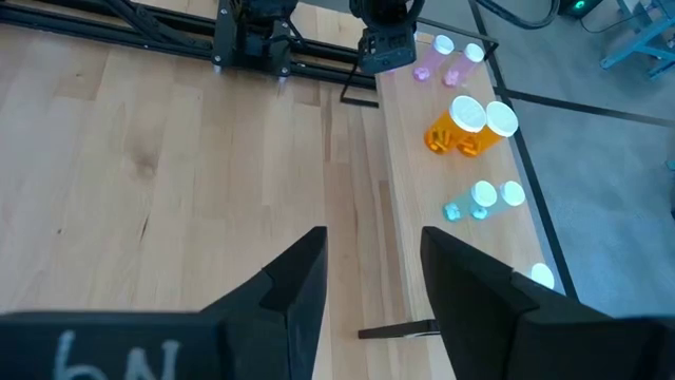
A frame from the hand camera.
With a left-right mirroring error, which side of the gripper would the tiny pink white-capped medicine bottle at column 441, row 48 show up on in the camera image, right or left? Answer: Left
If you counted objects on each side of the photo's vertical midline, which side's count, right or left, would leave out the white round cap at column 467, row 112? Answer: Left
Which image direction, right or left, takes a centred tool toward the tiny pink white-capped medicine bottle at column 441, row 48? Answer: Right
